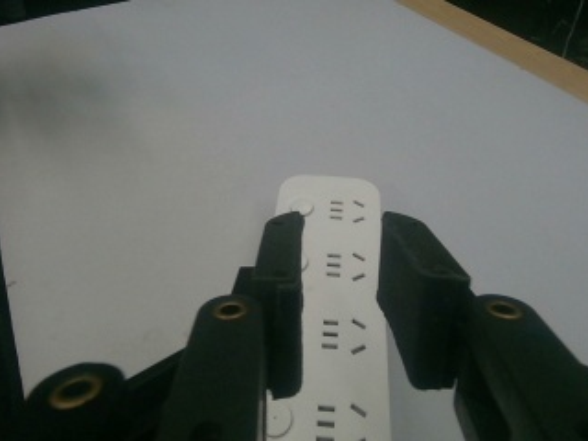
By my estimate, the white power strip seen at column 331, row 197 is 0.262 m from the camera.
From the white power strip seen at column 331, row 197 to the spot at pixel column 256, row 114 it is 0.154 m.
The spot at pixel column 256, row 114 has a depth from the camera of 0.376 m.
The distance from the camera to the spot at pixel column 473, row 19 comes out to 0.520 m.
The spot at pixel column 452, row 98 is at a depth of 0.394 m.
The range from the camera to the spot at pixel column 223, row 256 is 0.271 m.
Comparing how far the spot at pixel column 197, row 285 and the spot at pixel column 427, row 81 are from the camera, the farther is the spot at pixel column 427, row 81.
